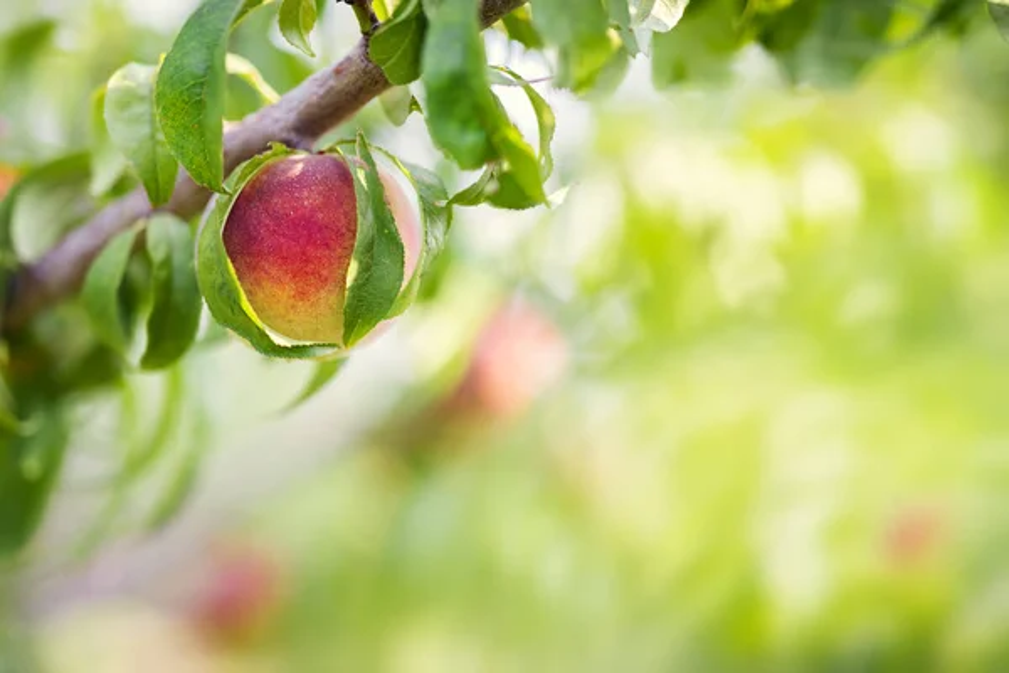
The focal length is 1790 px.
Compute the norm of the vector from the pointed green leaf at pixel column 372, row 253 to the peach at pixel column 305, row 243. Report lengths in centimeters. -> approx. 4.7 centimeters
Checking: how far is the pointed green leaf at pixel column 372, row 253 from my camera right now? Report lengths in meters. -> approx. 0.601 meters
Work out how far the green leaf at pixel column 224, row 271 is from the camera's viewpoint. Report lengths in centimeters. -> approx. 61.3 centimeters
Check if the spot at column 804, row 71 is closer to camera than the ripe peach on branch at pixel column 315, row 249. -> no
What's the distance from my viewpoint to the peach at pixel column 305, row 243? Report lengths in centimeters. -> approx. 63.8 centimeters
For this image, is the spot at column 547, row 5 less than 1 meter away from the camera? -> yes
